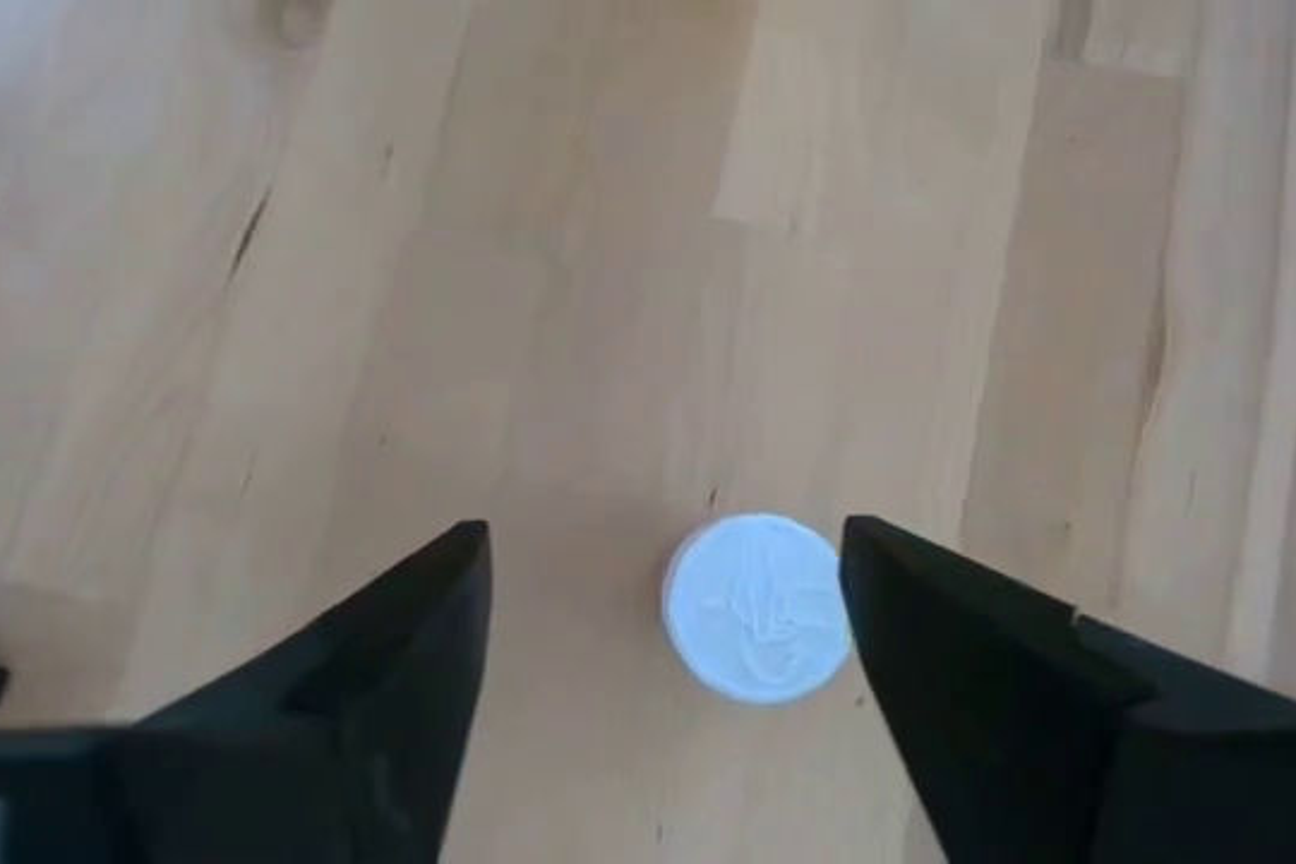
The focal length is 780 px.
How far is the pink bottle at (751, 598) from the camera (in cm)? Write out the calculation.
True span ~ 3.8 cm
Endpoints: (735, 514), (772, 705)
Span in pixels = sqrt((772 - 735)**2 + (705 - 514)**2) = 195 px
Depth = focal length * true span / span in pixels = 780 * 3.8 / 195 = 15.2 cm
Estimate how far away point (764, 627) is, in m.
0.155
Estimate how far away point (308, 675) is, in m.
0.065
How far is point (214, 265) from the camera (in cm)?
25.1
